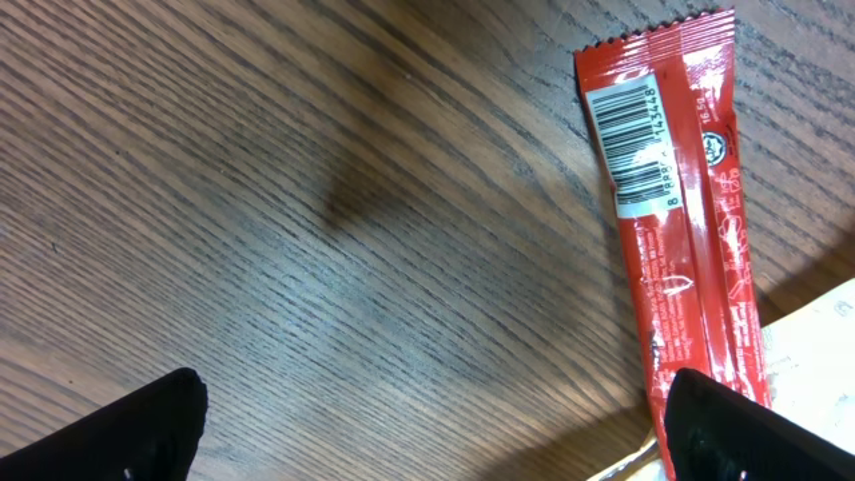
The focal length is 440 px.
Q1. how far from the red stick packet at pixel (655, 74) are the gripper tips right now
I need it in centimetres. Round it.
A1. About 9 centimetres

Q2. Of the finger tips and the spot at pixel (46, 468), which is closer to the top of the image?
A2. The finger tips

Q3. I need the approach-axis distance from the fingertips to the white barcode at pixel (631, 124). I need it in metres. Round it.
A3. About 0.03 metres

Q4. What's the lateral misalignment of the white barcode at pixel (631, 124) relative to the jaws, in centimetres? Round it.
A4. Right: 5 centimetres

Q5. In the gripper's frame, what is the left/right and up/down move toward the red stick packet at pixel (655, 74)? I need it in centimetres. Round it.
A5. Right: 5 centimetres; up: 6 centimetres

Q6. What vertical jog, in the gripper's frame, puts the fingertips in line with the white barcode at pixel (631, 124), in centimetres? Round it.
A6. Up: 5 centimetres

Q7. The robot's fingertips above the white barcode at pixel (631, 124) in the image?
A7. No

